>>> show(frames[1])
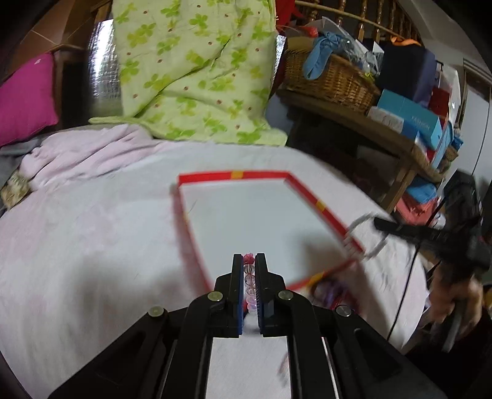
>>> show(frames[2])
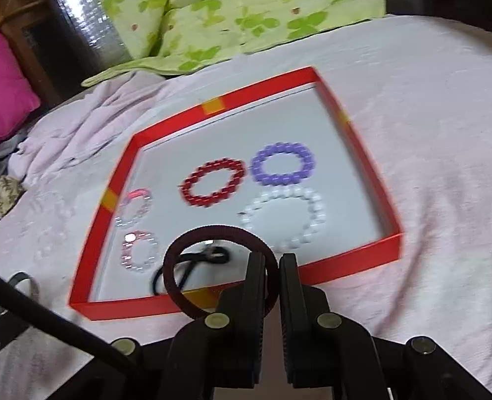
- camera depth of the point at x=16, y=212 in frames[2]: 52.1 centimetres
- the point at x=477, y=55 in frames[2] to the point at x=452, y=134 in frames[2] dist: 20.9 centimetres
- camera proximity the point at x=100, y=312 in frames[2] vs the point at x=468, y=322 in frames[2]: the point at x=468, y=322 in frames[2]
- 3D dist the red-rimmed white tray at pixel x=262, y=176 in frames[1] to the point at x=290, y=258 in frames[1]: 21.9 centimetres
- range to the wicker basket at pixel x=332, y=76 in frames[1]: 55.3 centimetres
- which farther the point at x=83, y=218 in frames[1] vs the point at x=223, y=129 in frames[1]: the point at x=223, y=129 in frames[1]
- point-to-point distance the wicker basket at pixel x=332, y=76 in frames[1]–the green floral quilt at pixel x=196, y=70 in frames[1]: 59.2 centimetres
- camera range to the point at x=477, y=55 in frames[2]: 30.1 centimetres
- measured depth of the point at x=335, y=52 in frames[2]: 43.6 centimetres
